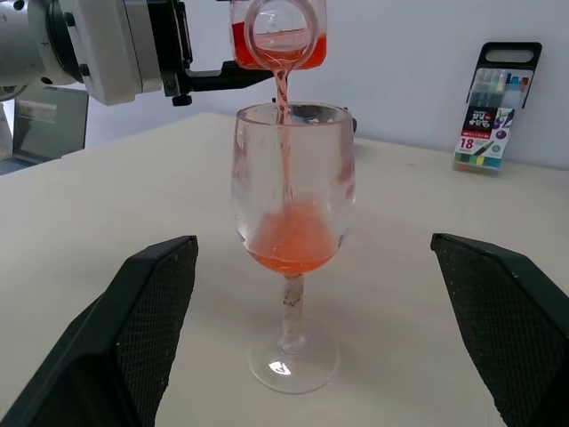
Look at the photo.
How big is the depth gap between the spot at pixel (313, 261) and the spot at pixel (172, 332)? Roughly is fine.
It's 10 cm farther away.
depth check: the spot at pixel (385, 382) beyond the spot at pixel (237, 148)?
yes
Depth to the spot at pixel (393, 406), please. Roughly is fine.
About 21 cm from the camera.
